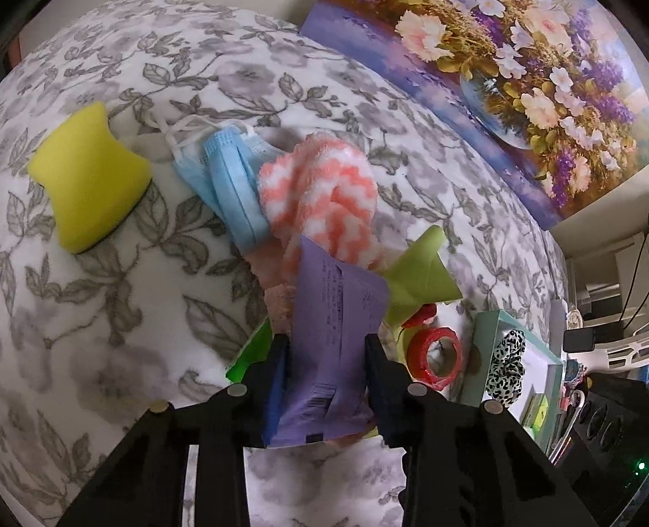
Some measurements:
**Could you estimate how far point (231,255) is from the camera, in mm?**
164 millimeters

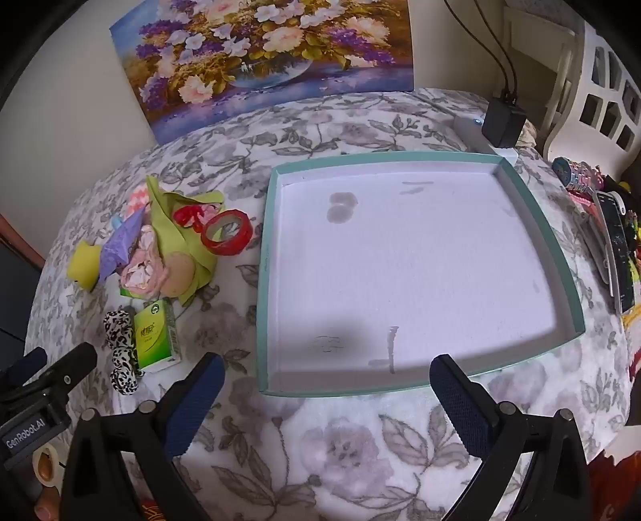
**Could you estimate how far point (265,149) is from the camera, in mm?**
325 millimeters

